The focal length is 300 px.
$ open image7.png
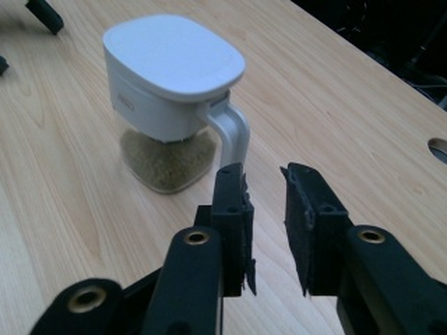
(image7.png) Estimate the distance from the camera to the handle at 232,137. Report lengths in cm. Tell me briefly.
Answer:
Maybe 20.2 cm.
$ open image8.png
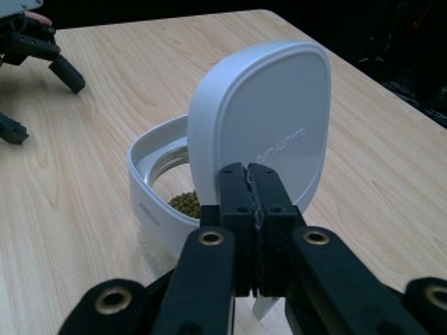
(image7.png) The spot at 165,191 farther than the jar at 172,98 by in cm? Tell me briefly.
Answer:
About 8.1 cm further away.
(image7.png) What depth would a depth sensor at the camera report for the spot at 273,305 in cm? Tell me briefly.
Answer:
21.9 cm.
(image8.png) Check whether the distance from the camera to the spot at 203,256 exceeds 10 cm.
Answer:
no
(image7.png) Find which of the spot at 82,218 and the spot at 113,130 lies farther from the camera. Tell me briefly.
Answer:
The spot at 113,130 sits farther back.
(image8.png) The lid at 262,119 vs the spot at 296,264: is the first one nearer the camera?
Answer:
no
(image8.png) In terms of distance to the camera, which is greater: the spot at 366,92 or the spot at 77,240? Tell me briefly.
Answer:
The farther one is the spot at 366,92.
